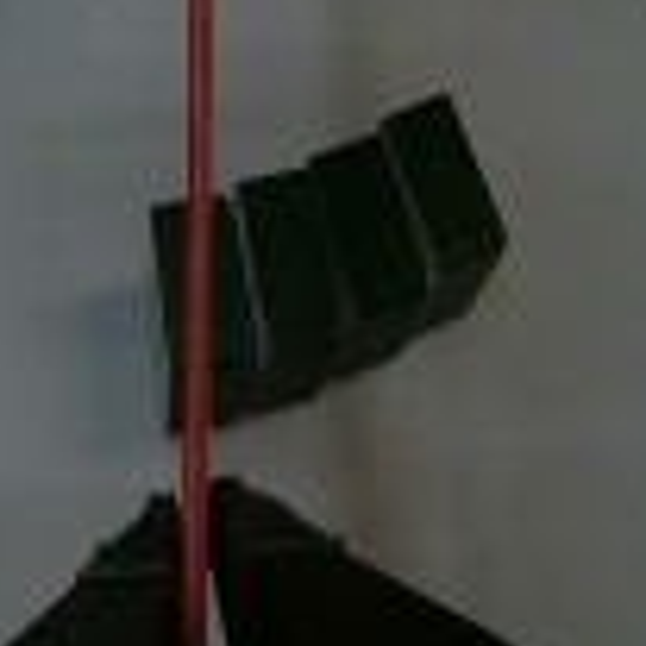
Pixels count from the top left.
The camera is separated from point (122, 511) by 0.244 metres.
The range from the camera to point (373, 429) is 0.261 metres.
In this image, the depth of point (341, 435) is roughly 0.260 metres.
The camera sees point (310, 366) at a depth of 0.238 metres.
